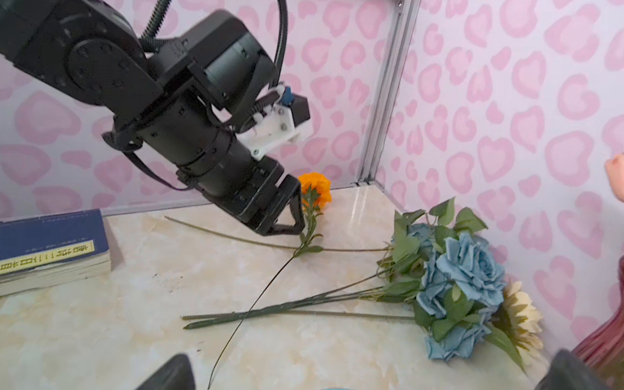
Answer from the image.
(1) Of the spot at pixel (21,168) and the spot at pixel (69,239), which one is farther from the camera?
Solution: Probably the spot at pixel (21,168).
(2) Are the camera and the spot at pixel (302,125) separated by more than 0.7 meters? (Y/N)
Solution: N.
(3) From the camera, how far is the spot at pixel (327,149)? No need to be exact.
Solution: Its depth is about 0.82 meters.
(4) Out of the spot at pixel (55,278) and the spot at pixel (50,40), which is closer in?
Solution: The spot at pixel (50,40), I think.
